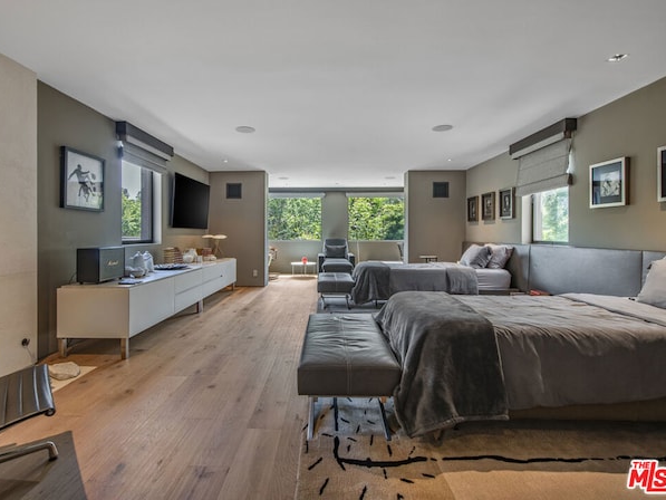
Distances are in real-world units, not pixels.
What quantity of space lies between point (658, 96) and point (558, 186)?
1.29 meters

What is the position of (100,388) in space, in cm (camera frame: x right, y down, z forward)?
(-165, 99, 240)

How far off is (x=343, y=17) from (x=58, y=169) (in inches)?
114

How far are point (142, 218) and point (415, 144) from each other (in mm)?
4047

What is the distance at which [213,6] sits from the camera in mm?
1978

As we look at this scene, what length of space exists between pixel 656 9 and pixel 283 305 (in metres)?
4.78

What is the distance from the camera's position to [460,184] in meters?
6.94

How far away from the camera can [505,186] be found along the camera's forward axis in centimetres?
547

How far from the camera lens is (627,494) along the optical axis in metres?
1.46

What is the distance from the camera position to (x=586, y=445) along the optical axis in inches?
70.4

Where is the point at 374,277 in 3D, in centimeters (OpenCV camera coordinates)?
(59, 39, 489)

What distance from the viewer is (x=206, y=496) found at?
4.65 ft

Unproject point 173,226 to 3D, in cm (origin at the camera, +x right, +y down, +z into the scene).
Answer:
(-248, -37, 528)

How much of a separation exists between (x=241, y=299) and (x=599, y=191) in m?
5.01

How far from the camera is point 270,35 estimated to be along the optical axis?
228 centimetres

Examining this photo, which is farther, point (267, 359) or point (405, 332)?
point (267, 359)

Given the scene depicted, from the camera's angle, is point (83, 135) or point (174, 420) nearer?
point (174, 420)

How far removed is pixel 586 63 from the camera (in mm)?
2665

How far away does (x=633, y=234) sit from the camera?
317 cm

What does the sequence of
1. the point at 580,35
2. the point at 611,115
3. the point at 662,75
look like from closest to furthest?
the point at 580,35 < the point at 662,75 < the point at 611,115

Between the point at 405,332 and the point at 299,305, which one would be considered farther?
the point at 299,305

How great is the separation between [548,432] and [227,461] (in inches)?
67.5

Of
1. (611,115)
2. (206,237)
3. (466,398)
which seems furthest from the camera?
(206,237)
